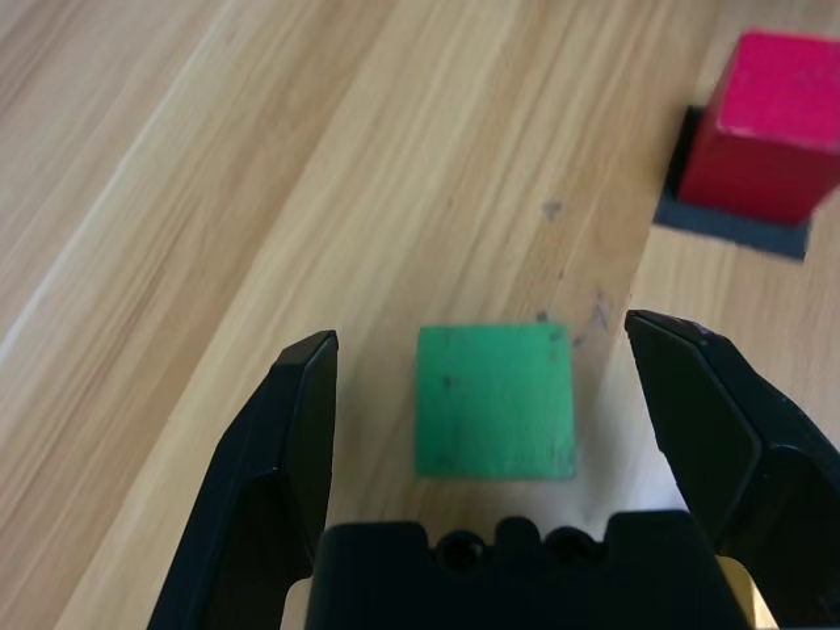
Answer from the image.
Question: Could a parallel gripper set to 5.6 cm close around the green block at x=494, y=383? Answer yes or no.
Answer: Yes

